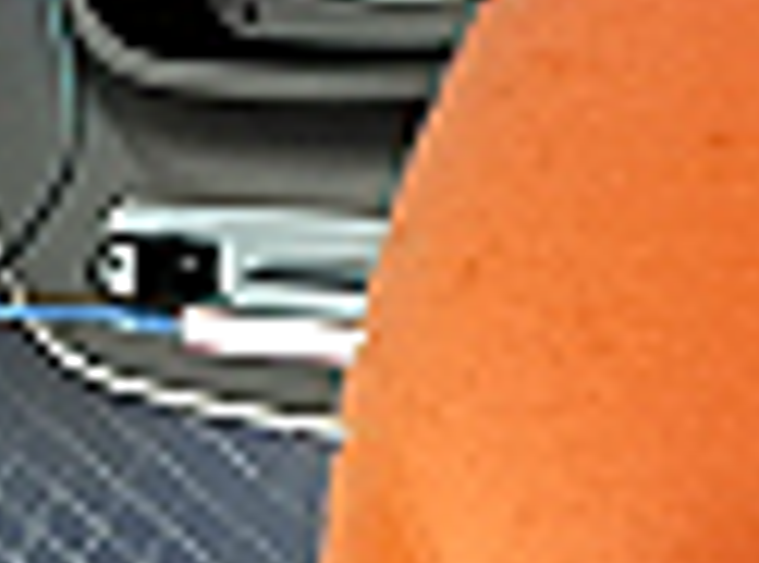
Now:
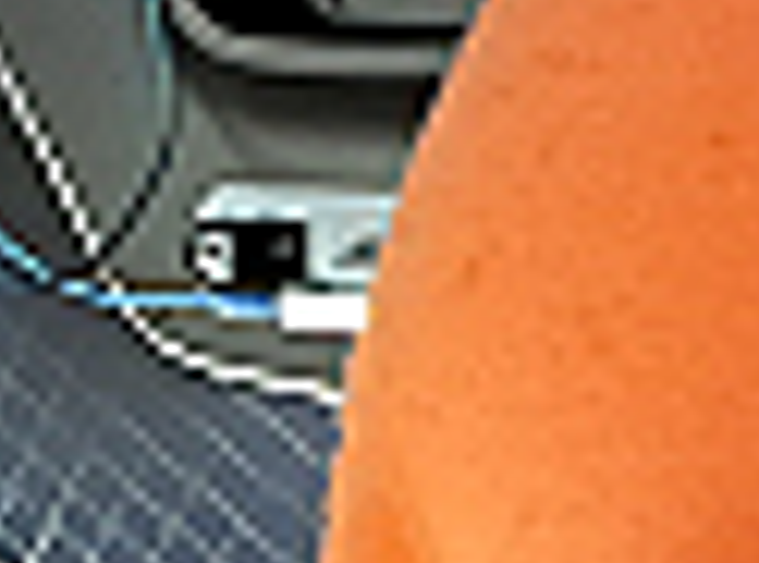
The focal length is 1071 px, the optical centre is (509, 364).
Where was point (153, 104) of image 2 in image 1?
[55, 115]
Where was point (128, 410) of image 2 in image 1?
[50, 411]
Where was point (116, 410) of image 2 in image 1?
[38, 411]
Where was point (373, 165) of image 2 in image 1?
[276, 182]
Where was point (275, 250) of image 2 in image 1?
[180, 264]
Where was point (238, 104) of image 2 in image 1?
[140, 116]
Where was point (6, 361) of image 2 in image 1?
out of view
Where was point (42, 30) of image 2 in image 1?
out of view
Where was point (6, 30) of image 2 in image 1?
out of view
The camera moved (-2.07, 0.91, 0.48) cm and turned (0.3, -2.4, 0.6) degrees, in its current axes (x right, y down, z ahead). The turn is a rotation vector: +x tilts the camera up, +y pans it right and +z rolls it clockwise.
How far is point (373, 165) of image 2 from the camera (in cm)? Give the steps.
Same point in image 1: (276, 182)
Lens distortion: small
With the camera's turn undone = (276, 182) rotated by (-0.3, 2.4, -0.6) degrees = (321, 191)
Shift in x = 321 - 373 = -52 px
Pixels from centre = 321 - 509 = -188 px
Depth = (focal length · move right - pixels from centre · move ahead) / shift = (1071 · (-2.07) - (-188) · 0.48) / (-52) = (-2216.97 - (-90.24)) / (-52) = -2126.73 / (-52) = 40.9 cm
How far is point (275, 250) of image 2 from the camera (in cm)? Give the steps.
Same point in image 1: (180, 264)
Lens distortion: small
With the camera's turn undone = (180, 264) rotated by (-0.3, 2.4, -0.6) degrees = (228, 274)
Shift in x = 228 - 275 = -47 px
Pixels from centre = 228 - 509 = -281 px
Depth = (focal length · move right - pixels from centre · move ahead) / shift = (1071 · (-2.07) - (-281) · 0.48) / (-47) = (-2216.97 - (-134.88)) / (-47) = -2082.09 / (-47) = 44.3 cm
